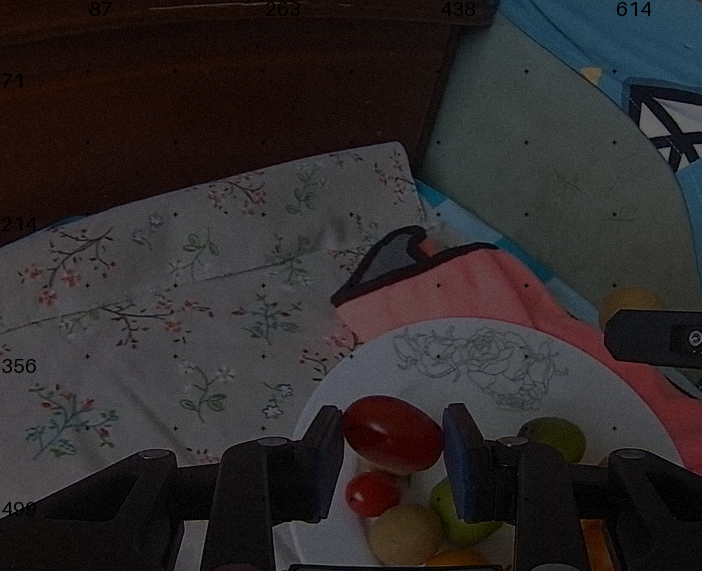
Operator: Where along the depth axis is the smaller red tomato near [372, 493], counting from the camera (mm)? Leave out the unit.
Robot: 212
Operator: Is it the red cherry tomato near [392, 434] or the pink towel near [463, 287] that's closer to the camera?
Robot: red cherry tomato
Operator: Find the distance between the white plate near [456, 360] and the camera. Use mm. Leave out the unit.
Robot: 288
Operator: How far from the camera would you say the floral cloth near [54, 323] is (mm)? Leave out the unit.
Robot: 282
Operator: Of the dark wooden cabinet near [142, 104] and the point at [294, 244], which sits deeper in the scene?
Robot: point at [294, 244]
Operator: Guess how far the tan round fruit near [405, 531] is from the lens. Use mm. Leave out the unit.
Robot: 197
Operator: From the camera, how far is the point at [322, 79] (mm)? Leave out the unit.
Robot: 372
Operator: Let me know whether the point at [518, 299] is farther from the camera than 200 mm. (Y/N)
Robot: Y.
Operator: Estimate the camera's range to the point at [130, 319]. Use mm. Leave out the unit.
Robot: 297
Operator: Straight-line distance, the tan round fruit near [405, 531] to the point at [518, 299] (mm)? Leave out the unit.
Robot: 176
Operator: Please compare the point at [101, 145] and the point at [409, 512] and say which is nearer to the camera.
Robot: point at [409, 512]
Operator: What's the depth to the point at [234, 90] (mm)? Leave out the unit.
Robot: 335
